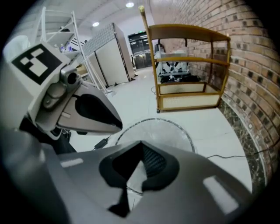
| camera-to-basket near (x=175, y=129) distance | 20.0 cm |
| camera-to-pixel (x=185, y=91) distance | 70.2 cm |
| camera-to-pixel (x=125, y=50) distance | 157.8 cm |
| camera-to-pixel (x=148, y=100) distance | 84.0 cm |
| camera-to-pixel (x=105, y=73) distance | 183.2 cm |
| camera-to-pixel (x=175, y=80) distance | 93.7 cm |
